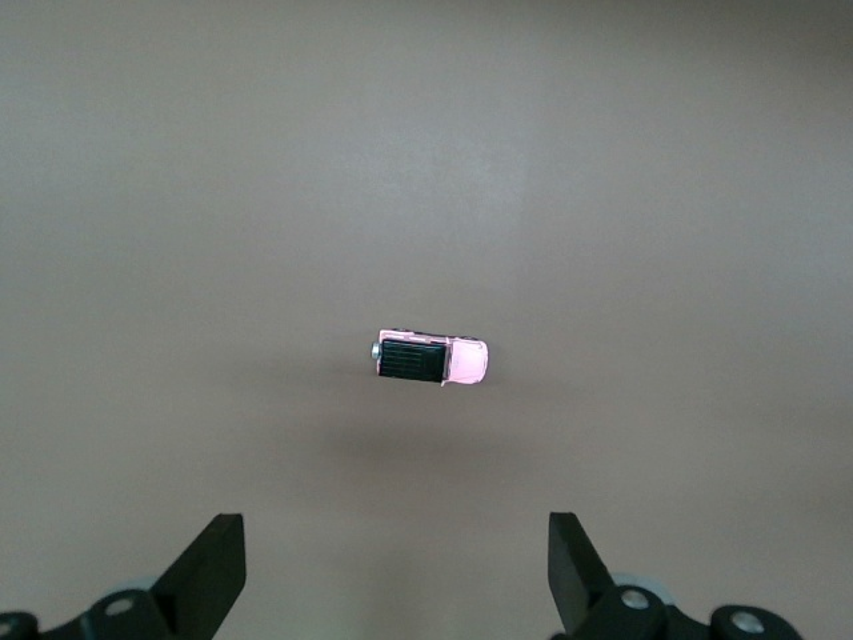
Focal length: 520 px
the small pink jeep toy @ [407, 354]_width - 5.1 cm.
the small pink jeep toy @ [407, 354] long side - 13.1 cm.
